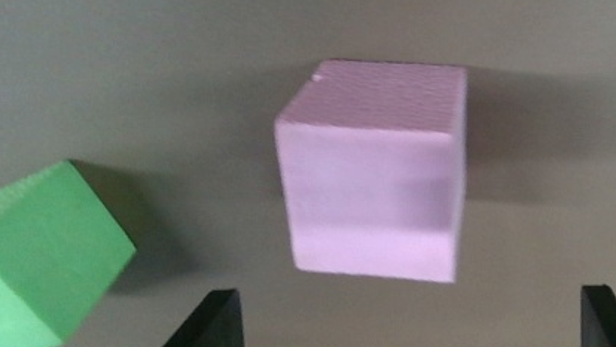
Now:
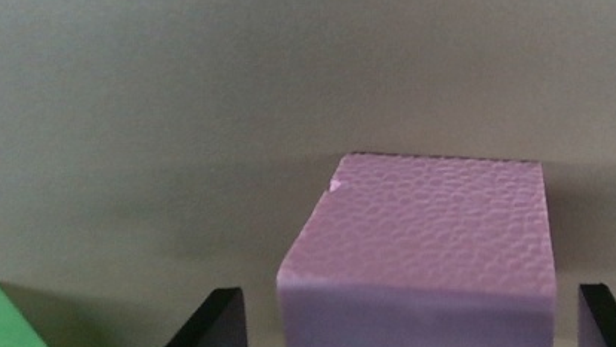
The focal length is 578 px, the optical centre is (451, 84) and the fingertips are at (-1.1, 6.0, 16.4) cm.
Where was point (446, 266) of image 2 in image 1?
[385, 119]
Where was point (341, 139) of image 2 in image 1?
[322, 48]
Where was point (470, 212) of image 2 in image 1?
[407, 93]
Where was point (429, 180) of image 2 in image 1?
[382, 75]
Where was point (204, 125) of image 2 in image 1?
[223, 39]
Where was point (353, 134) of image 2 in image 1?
[331, 45]
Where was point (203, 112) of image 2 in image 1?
[222, 29]
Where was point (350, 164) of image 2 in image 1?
[327, 65]
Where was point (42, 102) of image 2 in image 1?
[104, 22]
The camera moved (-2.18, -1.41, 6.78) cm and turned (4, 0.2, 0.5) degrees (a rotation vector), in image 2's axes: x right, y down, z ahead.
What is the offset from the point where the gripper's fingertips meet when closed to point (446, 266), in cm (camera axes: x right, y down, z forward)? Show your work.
Same point in image 1: (385, 119)
Lens distortion: small
Without the rotation = (385, 119) rotated by (-4, -0.2, -0.5) degrees = (383, 160)
Parallax in y = 160 - 266 = -106 px
Pixels from centre = 160 - 84 = 76 px
Depth = (focal length · move down - pixels from centre · move ahead) / parallax = (578 · (-1.41) - 76 · 6.78) / (-106) = (-814.98 - 515.28) / (-106) = -1330.26 / (-106) = 12.5 cm
Right of the camera = (x - centre x) · depth / focal length = (446 - 451) · 12.5 / 578 = -0.1 cm
Down from the camera = (y - centre y) · depth / focal length = (266 - 84) · 12.5 / 578 = 3.9 cm
Offset = (right, down, depth) - fingertips = (-0.1, 3.9, 12.5) - (-1.1, 6.0, 16.4) = (1.0, -2.1, -3.9) cm
Between the fingers? no
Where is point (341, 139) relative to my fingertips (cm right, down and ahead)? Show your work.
Same point in image 1: (322, 48)
Lens distortion: small
Without the rotation = (322, 48) rotated by (-4, -0.2, -0.5) degrees = (320, 90)
Parallax in y = 90 - 139 = -49 px
Pixels from centre = 90 - 84 = 6 px
Depth = (focal length · move down - pixels from centre · move ahead) / parallax = (578 · (-1.41) - 6 · 6.78) / (-49) = (-814.98 - 40.68) / (-49) = -855.66 / (-49) = 17.5 cm
Right of the camera = (x - centre x) · depth / focal length = (341 - 451) · 17.5 / 578 = -3.3 cm
Down from the camera = (y - centre y) · depth / focal length = (139 - 84) · 17.5 / 578 = 1.7 cm
Offset = (right, down, depth) - fingertips = (-3.3, 1.7, 17.5) - (-1.1, 6.0, 16.4) = (-2.2, -4.3, 1.1) cm
Between the fingers? no
